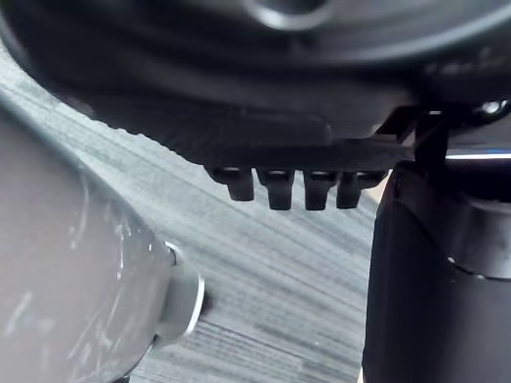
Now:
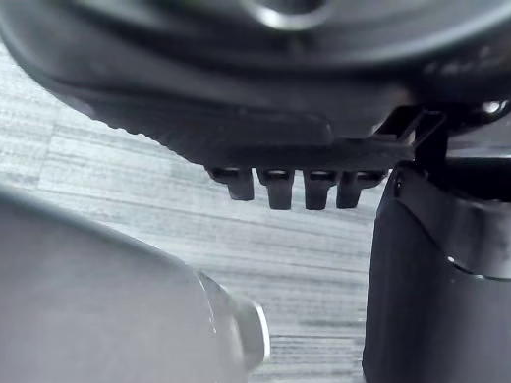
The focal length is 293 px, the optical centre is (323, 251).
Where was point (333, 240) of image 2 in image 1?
[316, 257]
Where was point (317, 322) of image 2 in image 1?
[274, 331]
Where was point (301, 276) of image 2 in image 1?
[273, 280]
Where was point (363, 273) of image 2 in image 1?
[334, 299]
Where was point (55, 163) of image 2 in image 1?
hidden
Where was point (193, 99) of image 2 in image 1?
on the gripper
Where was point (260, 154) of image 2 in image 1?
on the gripper
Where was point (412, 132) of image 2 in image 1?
on the gripper
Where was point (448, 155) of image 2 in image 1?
on the gripper
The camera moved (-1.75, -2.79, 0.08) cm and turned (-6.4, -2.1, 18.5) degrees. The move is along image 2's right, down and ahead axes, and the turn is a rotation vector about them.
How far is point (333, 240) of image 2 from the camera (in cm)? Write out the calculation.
In image 1: (316, 257)
Lens distortion: small
With the camera's turn undone = (316, 257) rotated by (6.4, 2.1, -18.5) degrees = (324, 225)
Parallax in y = 225 - 240 = -15 px
Pixels from centre = 225 - 251 = -26 px
Depth = (focal length * move down - pixels from centre * move ahead) / parallax = (293 * (-2.79) - (-26) * 0.08) / (-15) = (-817.47 - (-2.08)) / (-15) = -815.39 / (-15) = 54.4 cm
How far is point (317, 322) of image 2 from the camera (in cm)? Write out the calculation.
In image 1: (274, 331)
Lens distortion: small
With the camera's turn undone = (274, 331) rotated by (6.4, 2.1, -18.5) degrees = (308, 306)
Parallax in y = 306 - 322 = -16 px
Pixels from centre = 306 - 251 = 55 px
Depth = (focal length * move down - pixels from centre * move ahead) / parallax = (293 * (-2.79) - 55 * 0.08) / (-16) = (-817.47 - 4.4) / (-16) = -821.87 / (-16) = 51.4 cm
